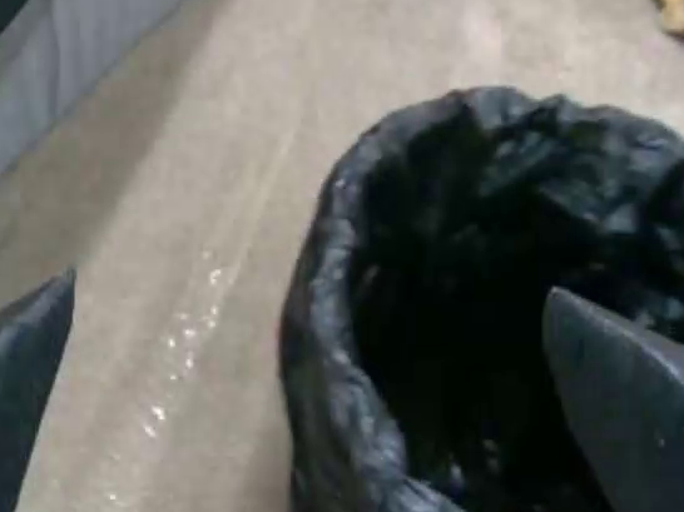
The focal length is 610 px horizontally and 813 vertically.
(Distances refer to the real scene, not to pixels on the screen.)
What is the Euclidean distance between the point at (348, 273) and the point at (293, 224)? Roughly 37.3 centimetres
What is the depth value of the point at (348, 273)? Roughly 28.7 centimetres
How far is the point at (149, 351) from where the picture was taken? Roughly 53.7 centimetres
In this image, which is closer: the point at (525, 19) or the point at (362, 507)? The point at (362, 507)
